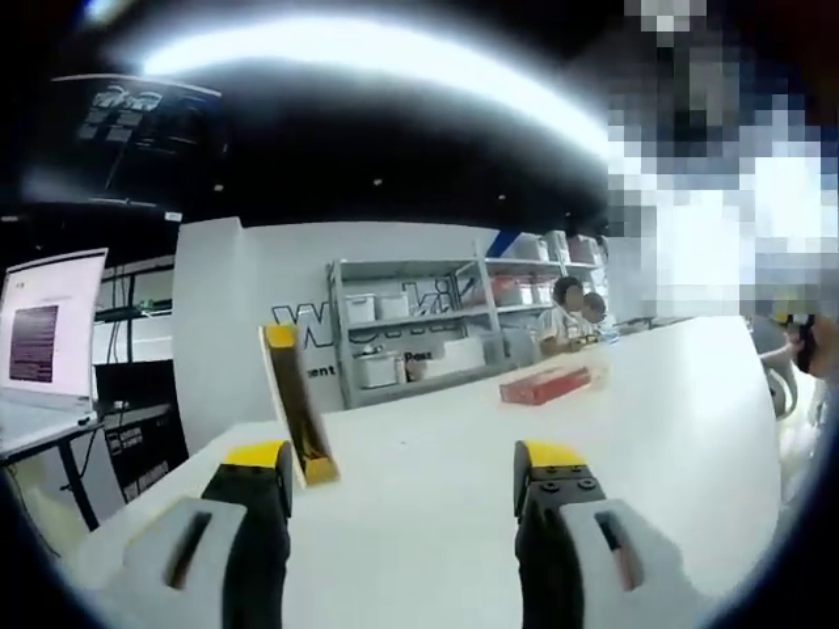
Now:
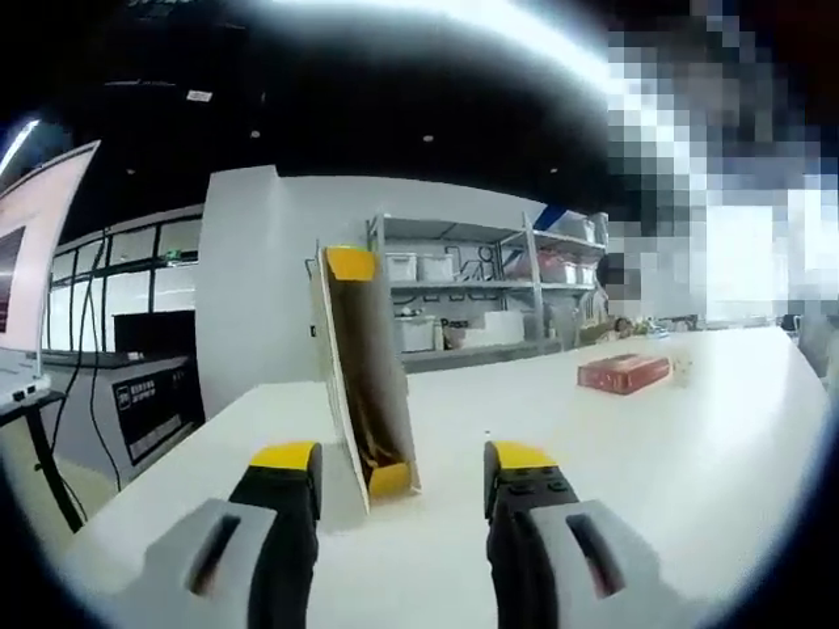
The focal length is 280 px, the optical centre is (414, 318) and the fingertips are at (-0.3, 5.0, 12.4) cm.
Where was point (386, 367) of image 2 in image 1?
[310, 406]
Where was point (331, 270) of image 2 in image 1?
[268, 340]
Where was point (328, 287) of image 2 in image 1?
[269, 352]
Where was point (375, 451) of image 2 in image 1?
[310, 452]
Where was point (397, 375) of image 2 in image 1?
[317, 411]
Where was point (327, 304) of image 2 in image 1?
[267, 365]
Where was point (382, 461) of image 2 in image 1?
[313, 457]
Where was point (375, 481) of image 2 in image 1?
[308, 470]
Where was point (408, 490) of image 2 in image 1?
[334, 479]
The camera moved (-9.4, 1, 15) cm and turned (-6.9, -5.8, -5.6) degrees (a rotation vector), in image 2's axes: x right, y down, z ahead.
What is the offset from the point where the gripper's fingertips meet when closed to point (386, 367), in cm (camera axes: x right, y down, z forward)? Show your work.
Match in image 1: (310, 406)
Lens distortion: too large to triangulate
Depth by eye ≈ 24.3 cm
Right of the camera = (x − centre x) × depth / focal length = (386 − 414) × 24.3 / 280 = -2.4 cm
Down from the camera = (y − centre y) × depth / focal length = (367 − 318) × 24.3 / 280 = 4.3 cm
From the fingertips = (right, down, depth) − fingertips = (-2.4, 4.3, 24.3) − (-0.3, 5.0, 12.4) = (-2.1, -0.7, 11.9) cm
Between the fingers? no
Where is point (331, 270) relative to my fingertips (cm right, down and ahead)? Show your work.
Match in image 1: (268, 340)
Lens distortion: too large to triangulate
Depth by eye ≈ 22.2 cm
Right of the camera ≈ -6.8 cm
Down from the camera ≈ -4.0 cm
From the fingertips = (right, down, depth) − fingertips = (-6.8, -4.0, 22.2) − (-0.3, 5.0, 12.4) = (-6.5, -9.0, 9.8) cm
Between the fingers? no
